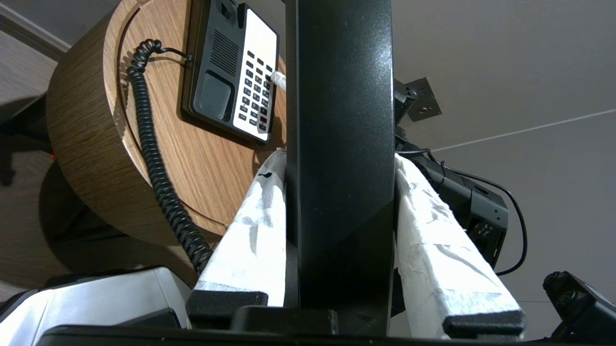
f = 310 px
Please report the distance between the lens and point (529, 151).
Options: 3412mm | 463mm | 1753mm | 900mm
900mm

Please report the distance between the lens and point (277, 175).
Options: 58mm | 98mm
98mm

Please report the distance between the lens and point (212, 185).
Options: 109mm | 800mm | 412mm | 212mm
412mm

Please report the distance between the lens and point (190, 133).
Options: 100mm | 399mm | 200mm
399mm

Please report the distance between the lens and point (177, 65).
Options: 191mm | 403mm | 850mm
403mm

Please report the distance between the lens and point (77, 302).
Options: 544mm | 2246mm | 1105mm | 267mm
544mm

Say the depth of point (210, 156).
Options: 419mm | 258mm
419mm

